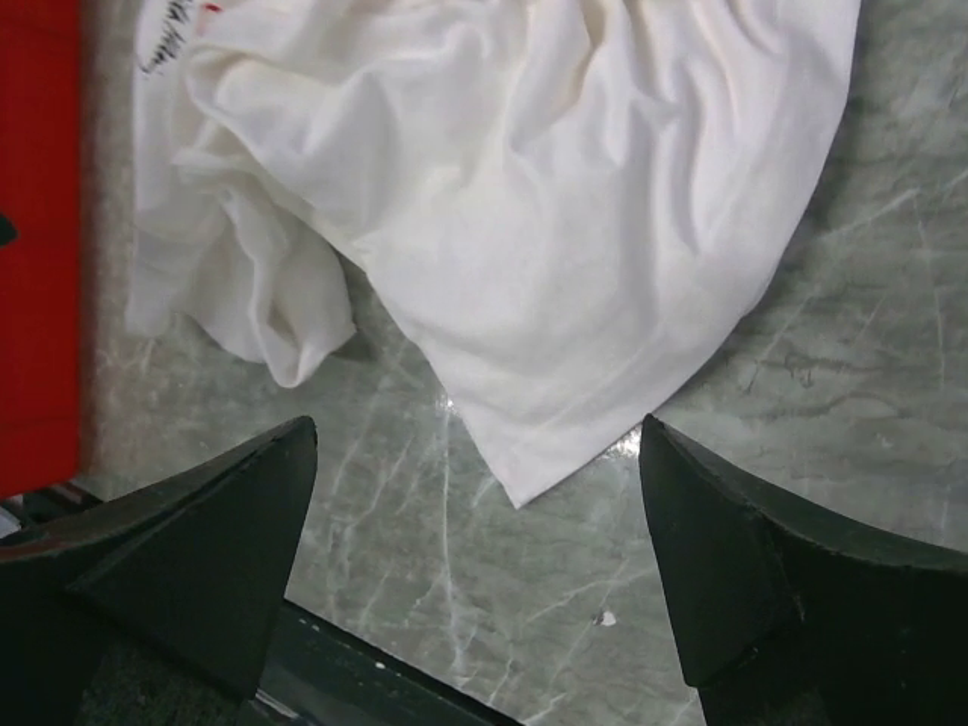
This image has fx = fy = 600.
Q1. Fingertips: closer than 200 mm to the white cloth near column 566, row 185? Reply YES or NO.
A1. YES

